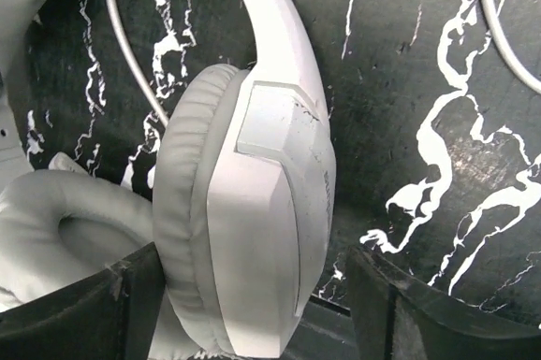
- What's the range from the camera to the white-grey headphones, in cm?
- Approximately 12 centimeters
